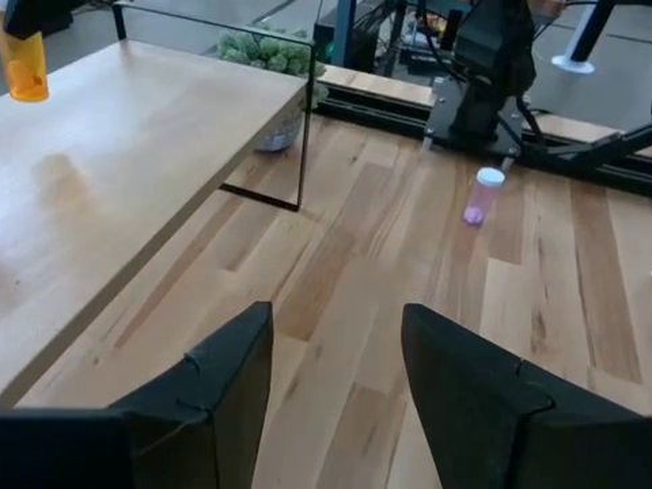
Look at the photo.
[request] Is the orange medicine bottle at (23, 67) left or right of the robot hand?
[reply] Left.
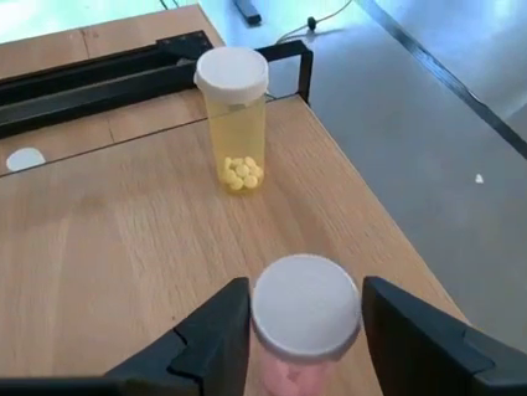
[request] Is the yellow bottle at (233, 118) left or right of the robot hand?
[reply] Left.
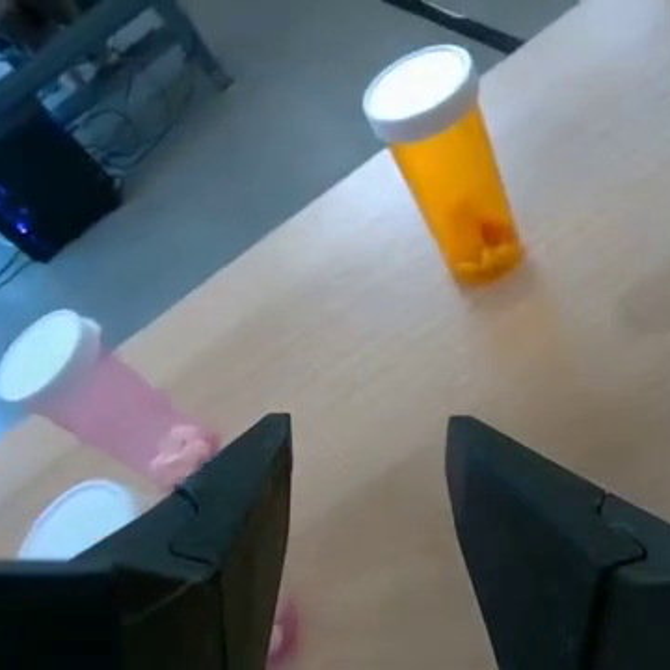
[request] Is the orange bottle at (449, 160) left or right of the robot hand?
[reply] Right.
